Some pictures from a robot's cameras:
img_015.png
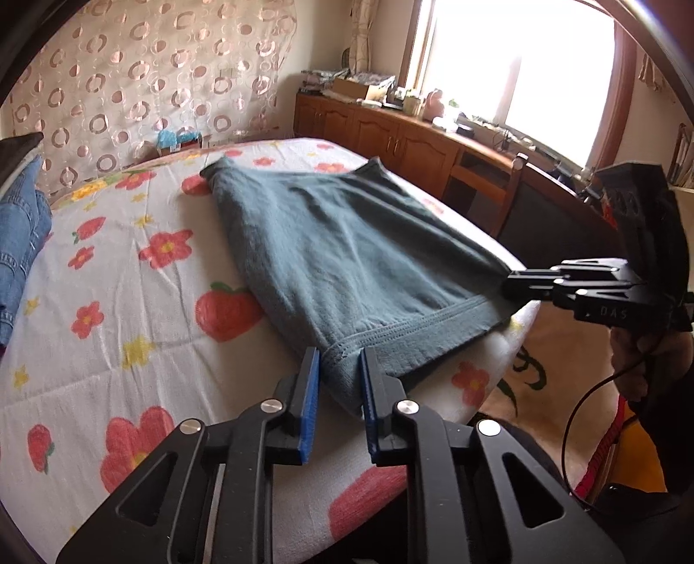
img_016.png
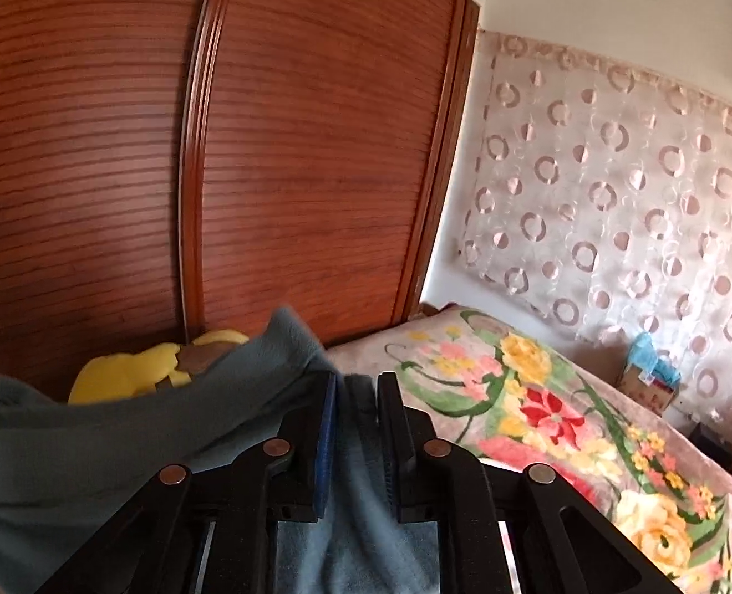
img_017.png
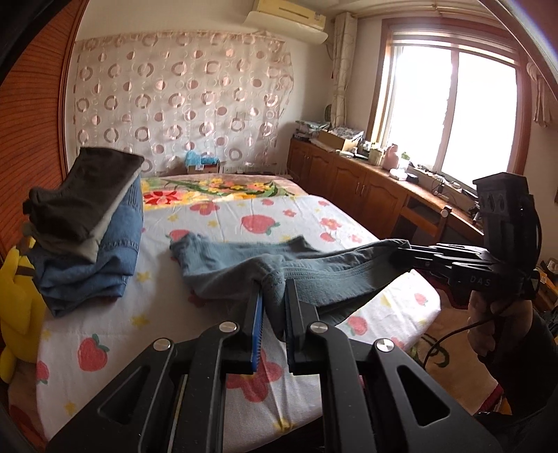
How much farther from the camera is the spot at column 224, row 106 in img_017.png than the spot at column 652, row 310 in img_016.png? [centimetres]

47.6 cm.

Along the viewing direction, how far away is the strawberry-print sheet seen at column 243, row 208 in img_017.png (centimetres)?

47.2 cm.

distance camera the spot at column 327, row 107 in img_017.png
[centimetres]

199.1 cm.

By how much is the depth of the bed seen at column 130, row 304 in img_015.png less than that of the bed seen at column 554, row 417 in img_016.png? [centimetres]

59.5 cm.

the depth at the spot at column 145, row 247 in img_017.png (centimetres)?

31.0 cm.

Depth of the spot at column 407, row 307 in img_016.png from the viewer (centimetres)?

127.8 cm.

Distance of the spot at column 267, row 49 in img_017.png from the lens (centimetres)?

146.6 cm.

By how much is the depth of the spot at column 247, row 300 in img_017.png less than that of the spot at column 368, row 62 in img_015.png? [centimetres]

133.7 cm.

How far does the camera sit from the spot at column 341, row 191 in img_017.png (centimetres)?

166.9 cm.

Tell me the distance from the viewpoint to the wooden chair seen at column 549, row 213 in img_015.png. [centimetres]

50.9 cm.

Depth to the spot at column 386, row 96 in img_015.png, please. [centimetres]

140.7 cm.

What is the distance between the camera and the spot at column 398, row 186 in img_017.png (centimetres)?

120.6 cm.

